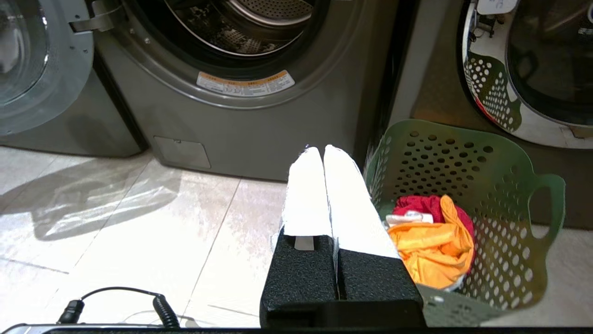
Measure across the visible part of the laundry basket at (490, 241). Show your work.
Physical size: about 37.8 cm
Edge pixels: (438, 124), (520, 308)
Size in pixels = sqrt((520 - 438)^2 + (308 - 124)^2) = 201 px
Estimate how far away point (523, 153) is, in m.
0.602
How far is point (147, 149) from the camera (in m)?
1.097
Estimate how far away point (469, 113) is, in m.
0.624
